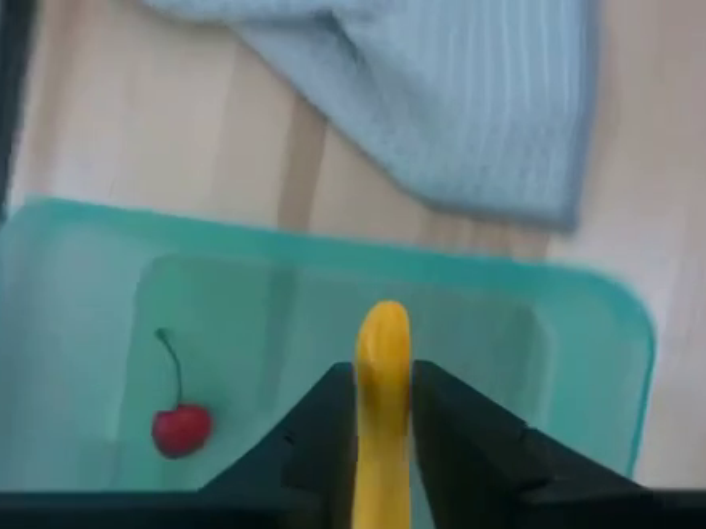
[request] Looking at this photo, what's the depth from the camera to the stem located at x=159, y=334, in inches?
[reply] around 8.5 inches
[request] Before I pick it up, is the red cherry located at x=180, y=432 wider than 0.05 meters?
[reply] no
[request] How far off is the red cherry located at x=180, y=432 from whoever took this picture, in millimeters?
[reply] around 197 millimeters
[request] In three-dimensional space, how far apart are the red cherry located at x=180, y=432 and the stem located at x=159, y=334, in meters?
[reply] around 0.043 meters
